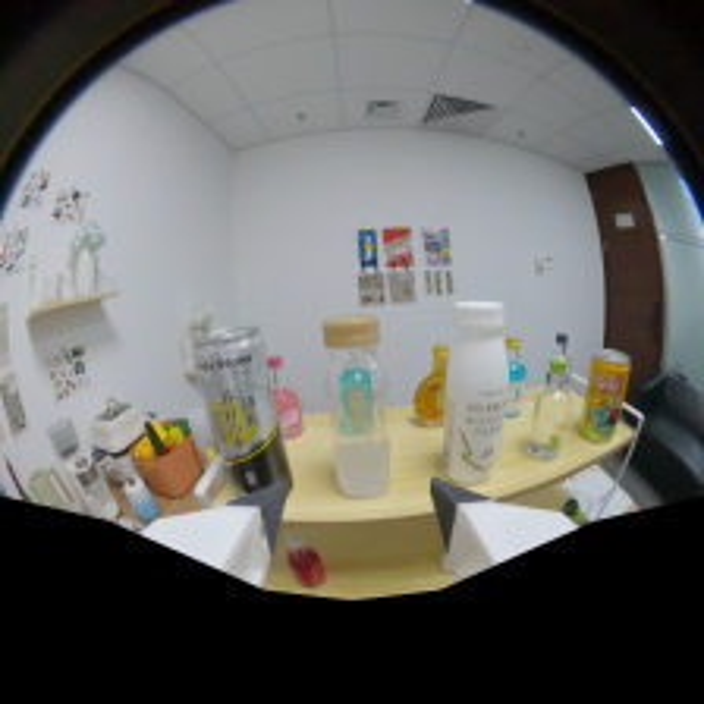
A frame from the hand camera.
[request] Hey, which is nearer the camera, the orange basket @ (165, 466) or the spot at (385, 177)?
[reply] The orange basket @ (165, 466), it seems.
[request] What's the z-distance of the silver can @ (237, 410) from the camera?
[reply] I'd say 17.4 centimeters.
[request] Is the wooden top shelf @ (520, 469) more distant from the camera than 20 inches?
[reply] No.
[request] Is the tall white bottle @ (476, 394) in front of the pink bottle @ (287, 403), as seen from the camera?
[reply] Yes.
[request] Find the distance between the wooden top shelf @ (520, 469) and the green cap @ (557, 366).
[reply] ~10.0 centimeters
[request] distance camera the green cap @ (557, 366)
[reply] About 19.0 centimeters.
